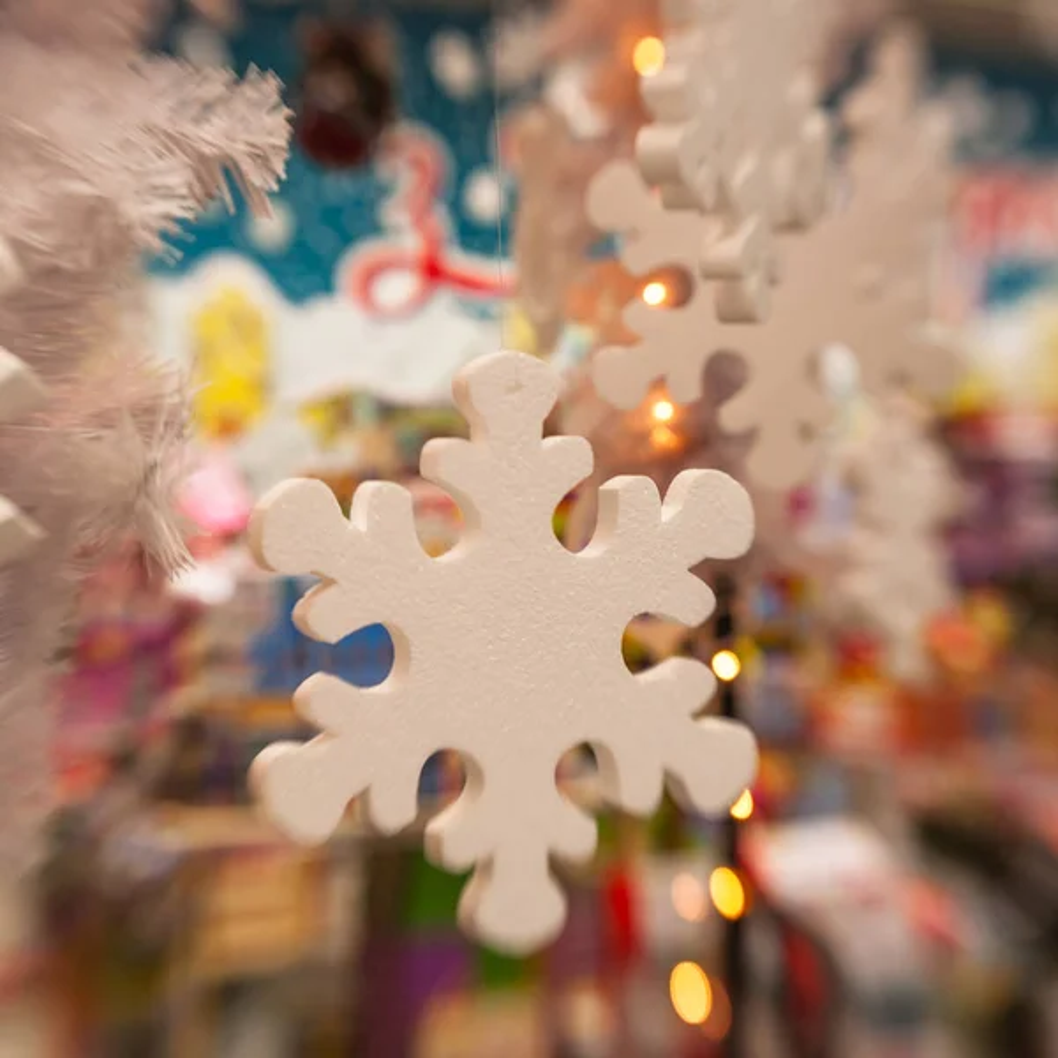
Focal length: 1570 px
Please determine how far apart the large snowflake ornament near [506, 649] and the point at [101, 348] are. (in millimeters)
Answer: Approximately 180mm.
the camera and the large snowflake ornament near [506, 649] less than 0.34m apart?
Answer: no
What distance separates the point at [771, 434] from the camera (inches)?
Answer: The depth is 28in.
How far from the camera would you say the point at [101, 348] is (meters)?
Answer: Depth: 0.56m.
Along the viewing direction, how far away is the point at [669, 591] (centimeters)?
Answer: About 55cm.
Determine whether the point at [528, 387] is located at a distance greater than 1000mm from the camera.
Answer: no
